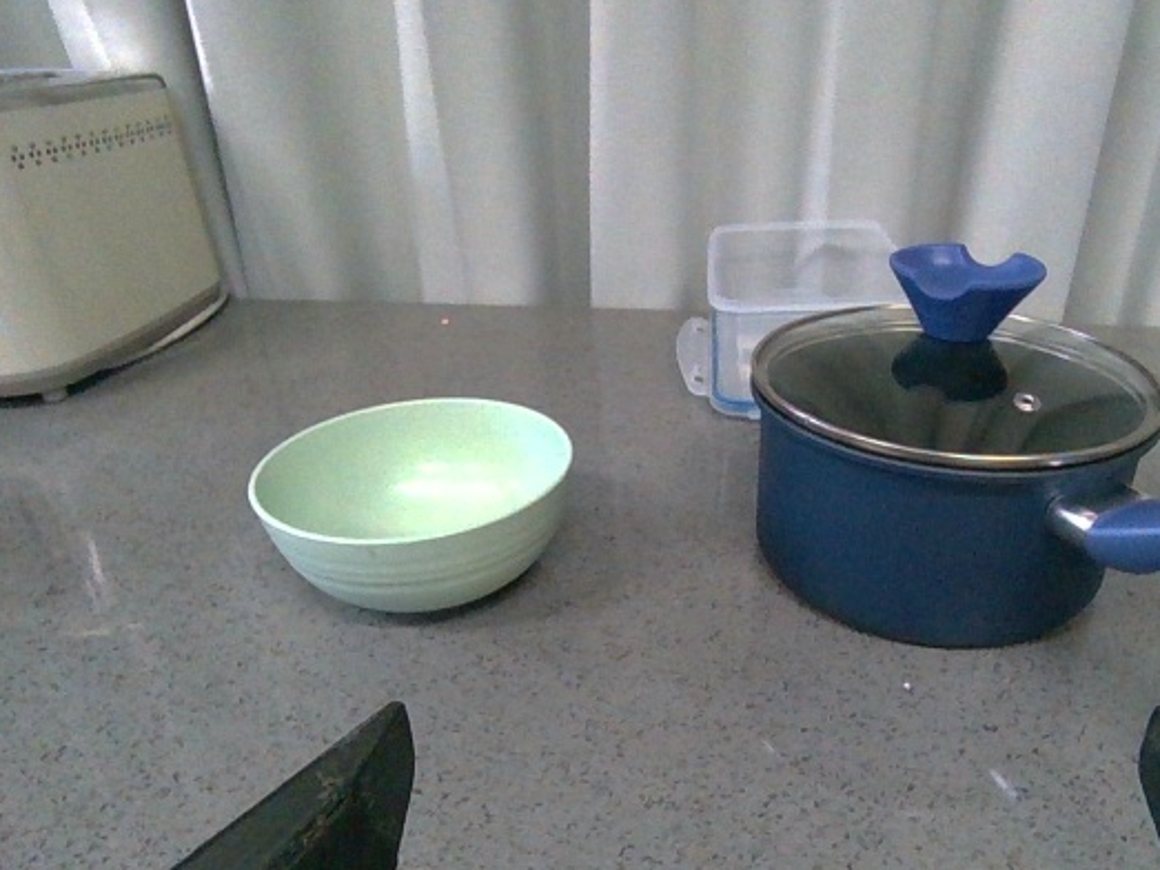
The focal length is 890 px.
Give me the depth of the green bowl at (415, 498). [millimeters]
427 millimeters

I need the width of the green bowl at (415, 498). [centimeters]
12.2 centimeters

